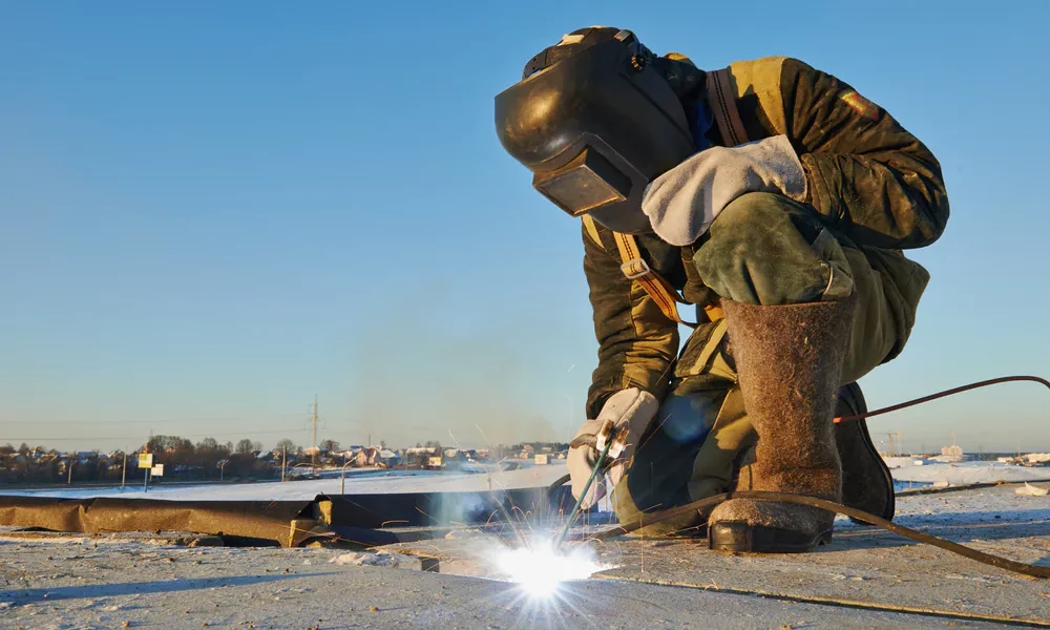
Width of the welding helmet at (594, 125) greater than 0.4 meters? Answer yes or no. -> No
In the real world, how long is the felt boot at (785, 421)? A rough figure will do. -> 0.4 meters
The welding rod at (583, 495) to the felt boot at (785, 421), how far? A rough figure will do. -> 0.3 meters
